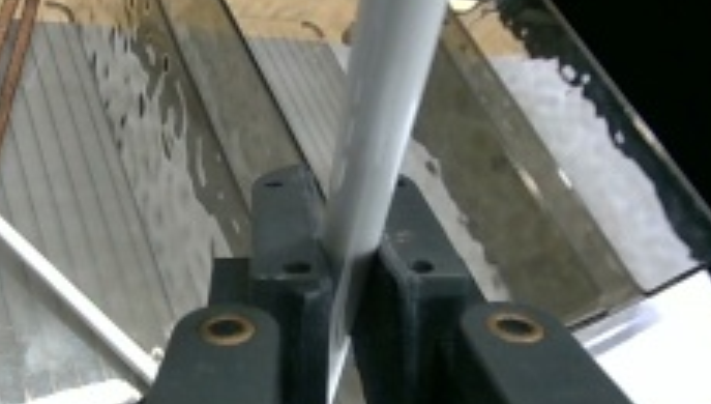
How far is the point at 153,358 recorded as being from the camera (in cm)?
27.3

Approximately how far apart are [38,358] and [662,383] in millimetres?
418

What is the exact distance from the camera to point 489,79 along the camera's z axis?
0.432m

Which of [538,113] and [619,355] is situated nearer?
[619,355]

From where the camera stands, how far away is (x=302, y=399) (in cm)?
8.2

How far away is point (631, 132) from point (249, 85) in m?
0.345

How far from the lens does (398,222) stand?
96 millimetres

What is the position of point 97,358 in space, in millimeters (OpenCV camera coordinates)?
(-102, 62, 258)

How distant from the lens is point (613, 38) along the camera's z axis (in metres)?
1.100

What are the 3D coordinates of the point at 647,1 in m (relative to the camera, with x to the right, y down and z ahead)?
(0.433, -0.302, 1.056)

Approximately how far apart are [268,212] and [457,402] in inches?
1.48

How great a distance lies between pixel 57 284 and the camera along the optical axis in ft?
0.845

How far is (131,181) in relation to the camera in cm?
30.8

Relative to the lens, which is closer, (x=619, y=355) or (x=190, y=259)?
(x=190, y=259)

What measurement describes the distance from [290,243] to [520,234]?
1.018 ft

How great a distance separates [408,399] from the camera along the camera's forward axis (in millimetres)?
82

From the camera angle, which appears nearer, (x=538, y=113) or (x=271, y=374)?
(x=271, y=374)
